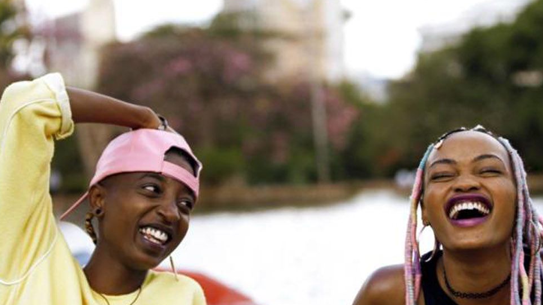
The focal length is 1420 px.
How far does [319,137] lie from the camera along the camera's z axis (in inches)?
1948

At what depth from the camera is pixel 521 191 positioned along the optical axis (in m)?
3.14

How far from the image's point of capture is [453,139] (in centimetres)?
315

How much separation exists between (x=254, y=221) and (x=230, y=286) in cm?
1853

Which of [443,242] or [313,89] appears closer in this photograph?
[443,242]

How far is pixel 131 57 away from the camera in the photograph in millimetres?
48286

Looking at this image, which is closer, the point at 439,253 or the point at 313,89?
the point at 439,253

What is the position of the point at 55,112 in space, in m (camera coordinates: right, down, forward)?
(-0.50, -0.09, 3.29)

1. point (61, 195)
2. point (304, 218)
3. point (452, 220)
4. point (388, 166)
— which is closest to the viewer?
point (452, 220)

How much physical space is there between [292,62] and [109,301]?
2871 inches

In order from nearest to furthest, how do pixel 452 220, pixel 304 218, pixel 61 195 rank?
1. pixel 452 220
2. pixel 304 218
3. pixel 61 195

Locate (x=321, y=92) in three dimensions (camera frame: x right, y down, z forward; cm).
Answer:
(175, -210, 4991)

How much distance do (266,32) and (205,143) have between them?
7.87m

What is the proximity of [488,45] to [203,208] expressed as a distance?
48.5 ft

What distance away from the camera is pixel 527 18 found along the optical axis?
48.0 meters

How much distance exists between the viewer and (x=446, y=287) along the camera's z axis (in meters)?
3.17

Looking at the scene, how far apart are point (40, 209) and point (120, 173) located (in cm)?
20

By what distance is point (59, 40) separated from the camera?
36.3 m

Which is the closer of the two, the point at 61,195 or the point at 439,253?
the point at 439,253

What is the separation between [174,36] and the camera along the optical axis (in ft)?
163

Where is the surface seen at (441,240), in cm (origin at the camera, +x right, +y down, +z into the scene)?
(37, 19, 310)

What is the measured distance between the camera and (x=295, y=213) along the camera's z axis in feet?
105

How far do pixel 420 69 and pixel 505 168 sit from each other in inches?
1933
